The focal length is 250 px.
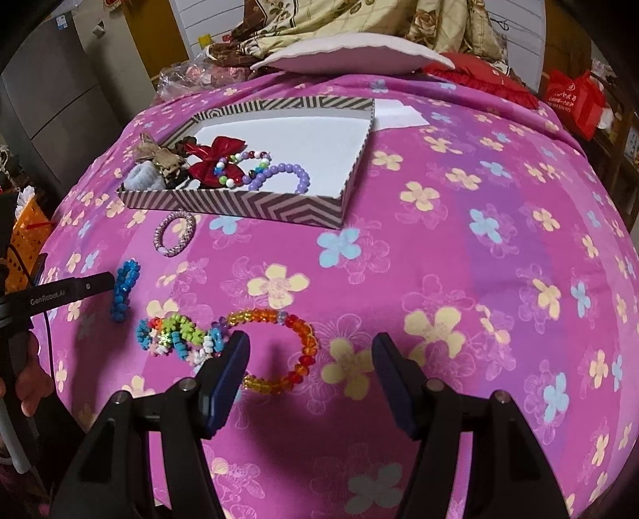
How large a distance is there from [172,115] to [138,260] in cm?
59.2

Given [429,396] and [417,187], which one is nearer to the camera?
[429,396]

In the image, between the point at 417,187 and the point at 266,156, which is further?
the point at 266,156

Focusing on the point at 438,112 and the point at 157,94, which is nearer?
the point at 438,112

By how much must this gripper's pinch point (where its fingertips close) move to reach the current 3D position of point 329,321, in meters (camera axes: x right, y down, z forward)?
(0.013, -0.003, 0.035)

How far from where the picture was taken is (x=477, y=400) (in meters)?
0.065

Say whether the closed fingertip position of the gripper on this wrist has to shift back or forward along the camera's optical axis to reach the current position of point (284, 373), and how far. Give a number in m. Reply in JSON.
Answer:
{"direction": "forward", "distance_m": 0.021}

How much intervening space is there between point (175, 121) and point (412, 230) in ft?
2.124

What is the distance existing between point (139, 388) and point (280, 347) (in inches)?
5.23

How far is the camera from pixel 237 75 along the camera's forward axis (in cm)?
64.8

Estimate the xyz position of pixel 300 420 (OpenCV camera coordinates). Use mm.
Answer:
(-5, 92, 133)

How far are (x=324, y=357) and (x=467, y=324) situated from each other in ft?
0.342

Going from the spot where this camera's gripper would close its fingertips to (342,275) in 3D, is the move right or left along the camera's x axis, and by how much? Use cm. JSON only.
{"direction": "right", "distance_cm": 2.5}

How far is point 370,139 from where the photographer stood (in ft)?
0.908

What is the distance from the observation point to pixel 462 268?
16.7cm

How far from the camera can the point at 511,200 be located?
19.6 centimetres

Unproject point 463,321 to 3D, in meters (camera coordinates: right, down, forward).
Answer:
(0.111, 0.034, 0.147)

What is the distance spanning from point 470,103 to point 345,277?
18.90 inches

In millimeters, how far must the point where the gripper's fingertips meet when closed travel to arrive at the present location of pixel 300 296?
53

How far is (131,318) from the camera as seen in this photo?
0.626 ft

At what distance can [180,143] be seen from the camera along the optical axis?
0.317 meters

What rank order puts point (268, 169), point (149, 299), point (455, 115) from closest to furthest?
point (149, 299), point (268, 169), point (455, 115)

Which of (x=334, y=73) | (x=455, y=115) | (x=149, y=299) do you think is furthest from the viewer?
(x=334, y=73)

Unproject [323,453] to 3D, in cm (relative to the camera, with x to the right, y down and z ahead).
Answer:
(0.9, 11.0, 12.0)

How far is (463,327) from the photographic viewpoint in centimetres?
14.4

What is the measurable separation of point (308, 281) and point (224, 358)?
0.334 ft

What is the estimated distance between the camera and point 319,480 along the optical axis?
0.110 metres
